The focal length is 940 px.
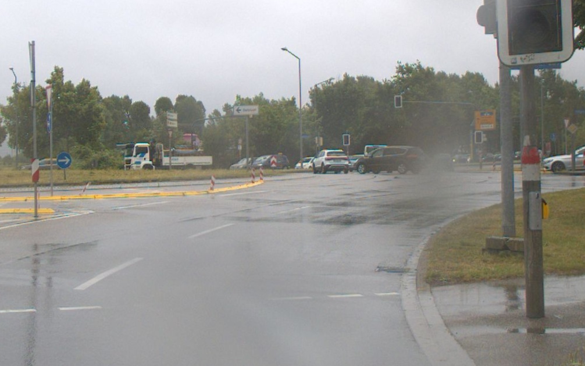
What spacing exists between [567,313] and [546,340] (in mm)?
803

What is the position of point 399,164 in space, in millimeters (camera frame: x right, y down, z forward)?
(6449, -1104, 58096)

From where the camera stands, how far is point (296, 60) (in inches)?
1792

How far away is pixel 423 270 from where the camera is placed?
1186cm

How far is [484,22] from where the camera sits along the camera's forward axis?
8794 mm

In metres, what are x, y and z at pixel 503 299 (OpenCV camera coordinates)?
(2.08, 1.10, 9.65)

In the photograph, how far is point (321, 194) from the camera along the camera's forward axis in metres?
28.9

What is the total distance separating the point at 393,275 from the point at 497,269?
1.31 meters

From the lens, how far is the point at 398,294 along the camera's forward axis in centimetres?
1041

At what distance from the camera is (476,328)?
8.35 meters

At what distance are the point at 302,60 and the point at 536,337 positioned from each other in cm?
3814

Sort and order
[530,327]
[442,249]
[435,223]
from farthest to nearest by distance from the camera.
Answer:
1. [435,223]
2. [442,249]
3. [530,327]

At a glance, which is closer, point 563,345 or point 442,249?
point 563,345

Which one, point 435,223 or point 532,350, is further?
point 435,223

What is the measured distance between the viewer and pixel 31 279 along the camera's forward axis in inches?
800

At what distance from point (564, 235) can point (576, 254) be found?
2.70 metres

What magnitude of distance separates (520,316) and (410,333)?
3.70ft

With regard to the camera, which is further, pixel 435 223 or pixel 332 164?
pixel 332 164

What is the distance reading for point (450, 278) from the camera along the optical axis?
11.3m

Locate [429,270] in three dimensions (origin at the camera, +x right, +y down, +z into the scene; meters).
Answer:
(1.65, 1.02, 11.69)

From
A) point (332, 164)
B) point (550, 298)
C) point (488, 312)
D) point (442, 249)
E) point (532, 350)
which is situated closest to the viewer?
point (532, 350)

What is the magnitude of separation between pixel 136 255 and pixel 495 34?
6.76 m

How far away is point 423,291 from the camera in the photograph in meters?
10.6
